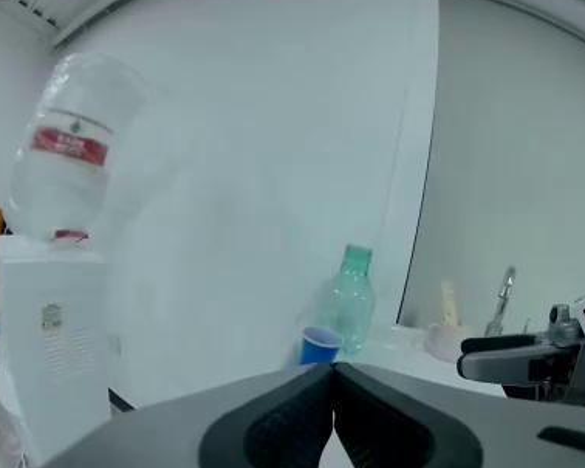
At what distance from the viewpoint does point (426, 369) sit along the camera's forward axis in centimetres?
40.2

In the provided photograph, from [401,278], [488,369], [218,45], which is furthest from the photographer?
[218,45]

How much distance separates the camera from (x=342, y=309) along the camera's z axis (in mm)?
471

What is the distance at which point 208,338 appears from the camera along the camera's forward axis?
0.745m

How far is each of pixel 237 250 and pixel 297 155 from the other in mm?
349

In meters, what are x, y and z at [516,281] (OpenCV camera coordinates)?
(0.796, 0.162, 0.601)

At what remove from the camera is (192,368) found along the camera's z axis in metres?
0.756

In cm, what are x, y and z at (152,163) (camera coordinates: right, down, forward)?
(-59.0, -29.6, 92.1)

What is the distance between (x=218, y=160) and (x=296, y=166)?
29.0 centimetres

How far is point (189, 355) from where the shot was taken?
764 millimetres

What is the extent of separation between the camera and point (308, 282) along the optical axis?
65.6cm

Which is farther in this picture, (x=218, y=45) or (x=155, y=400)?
(x=218, y=45)

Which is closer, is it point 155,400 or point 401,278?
point 401,278

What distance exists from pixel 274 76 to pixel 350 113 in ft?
1.110

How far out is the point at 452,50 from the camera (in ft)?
2.492

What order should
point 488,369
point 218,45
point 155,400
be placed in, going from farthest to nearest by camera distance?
point 218,45
point 155,400
point 488,369

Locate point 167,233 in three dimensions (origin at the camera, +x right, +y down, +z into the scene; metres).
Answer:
(-0.464, -0.007, 0.843)

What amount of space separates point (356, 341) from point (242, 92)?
0.911 m

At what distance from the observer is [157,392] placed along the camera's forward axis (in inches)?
31.66

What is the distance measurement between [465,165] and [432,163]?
0.421 ft

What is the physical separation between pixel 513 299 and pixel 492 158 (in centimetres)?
54.0

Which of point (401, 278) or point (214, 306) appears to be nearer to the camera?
point (401, 278)

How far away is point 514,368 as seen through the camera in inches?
4.99
